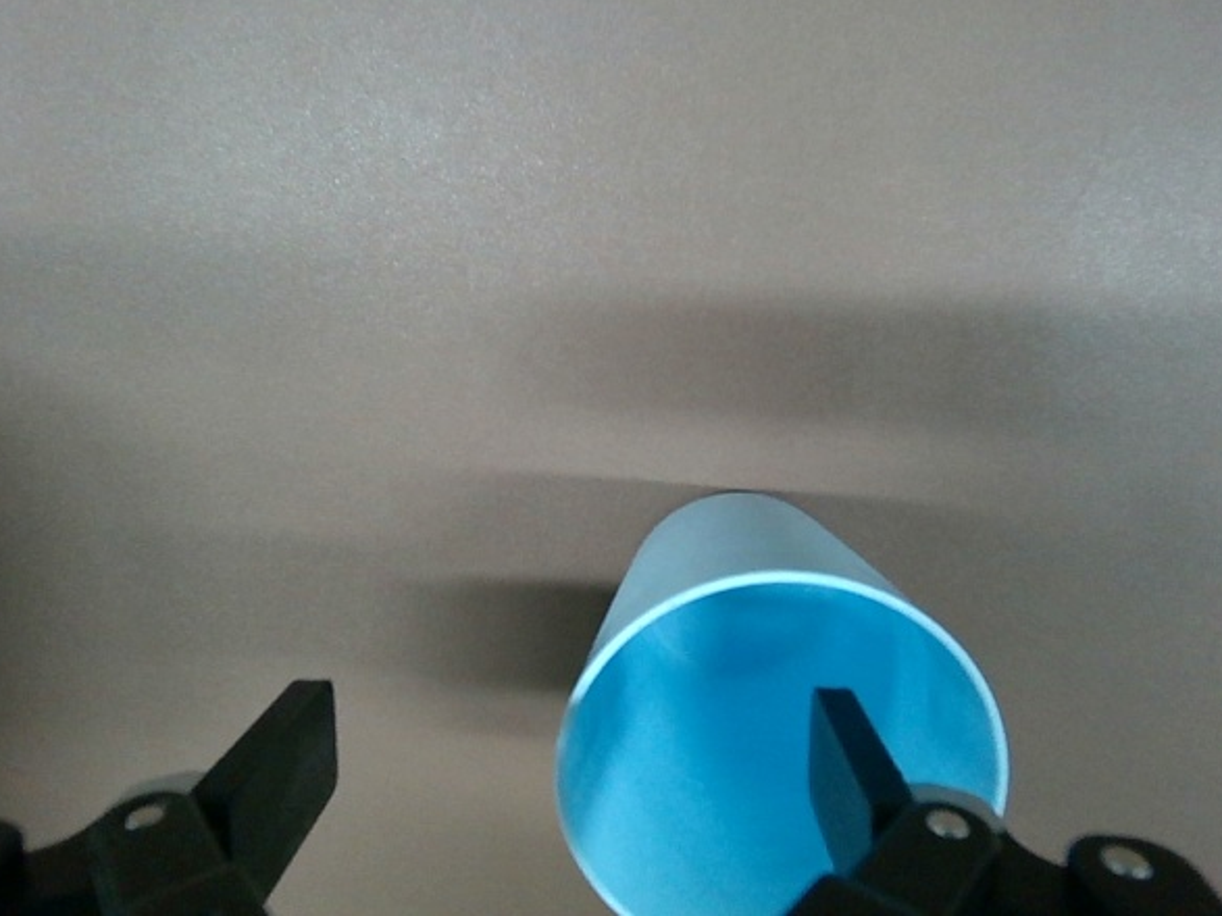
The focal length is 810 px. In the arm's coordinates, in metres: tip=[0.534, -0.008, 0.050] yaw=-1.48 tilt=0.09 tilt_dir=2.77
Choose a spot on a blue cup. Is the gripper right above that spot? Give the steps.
Blue cup: pixel (746, 608)
Spot straight below the gripper: (574, 730)
Gap right in the picture: about 0.040 m
Gap up in the picture: about 0.003 m
Picture right, in the arm's axes = (cos(yaw), sin(yaw)) = (cos(-1.48), sin(-1.48)) = (0.091, -0.996)
Picture up, in the arm's axes = (-sin(yaw), cos(yaw)) = (0.996, 0.091)
Move = gap right * picture right + gap up * picture up = 0.040 * (0.091, -0.996) + 0.003 * (0.996, 0.091) = (0.007, -0.040) m
New position = tip + move = (0.534, -0.008) + (0.007, -0.040) = (0.541, -0.048) m
Distance to move = sqrt(0.007^2 + (-0.040)^2) = 0.041 m
Lined up (within 0.02 m)? 0.041 >= 0.02, so no
